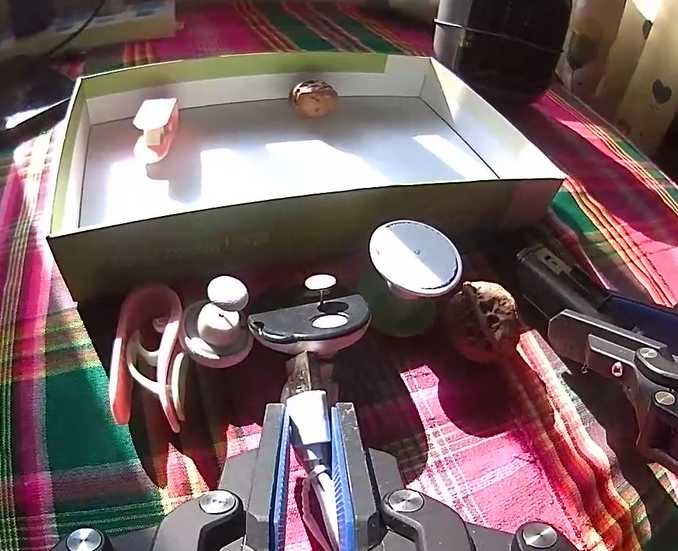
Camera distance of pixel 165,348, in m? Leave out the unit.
0.126

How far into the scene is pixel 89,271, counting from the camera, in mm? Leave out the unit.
141

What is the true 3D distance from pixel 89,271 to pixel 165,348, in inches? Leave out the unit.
1.9

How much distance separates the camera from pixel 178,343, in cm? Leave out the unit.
13.2

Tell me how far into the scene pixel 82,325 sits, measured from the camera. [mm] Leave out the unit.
144

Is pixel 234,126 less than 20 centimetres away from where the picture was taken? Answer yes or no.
No

